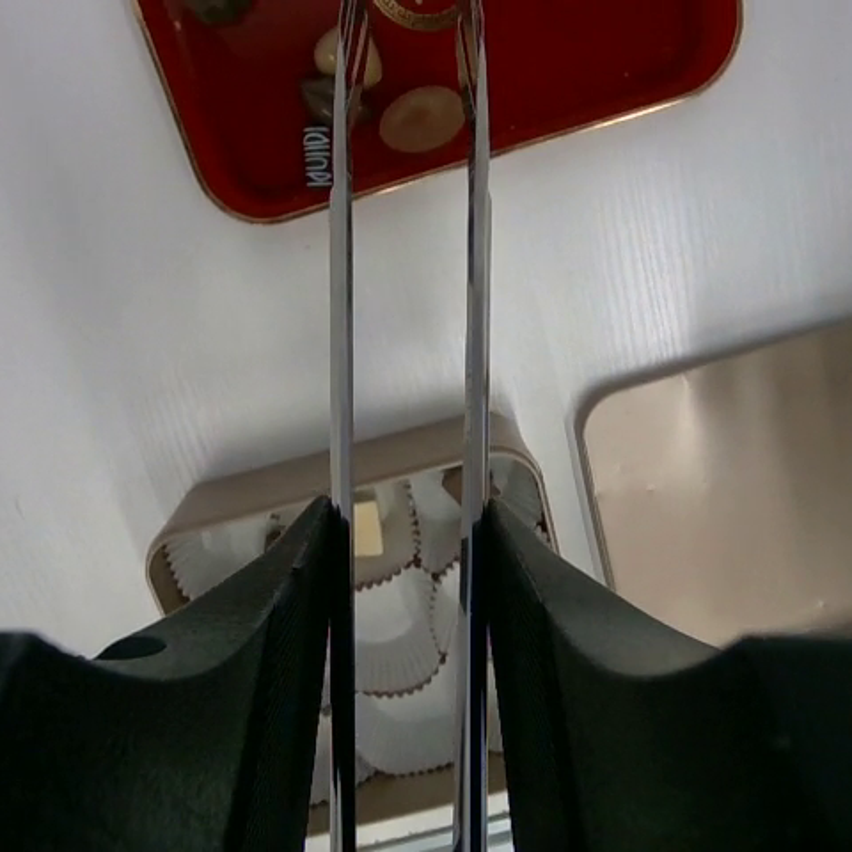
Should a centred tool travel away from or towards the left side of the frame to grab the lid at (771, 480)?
away from
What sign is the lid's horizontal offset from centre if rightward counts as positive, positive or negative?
positive
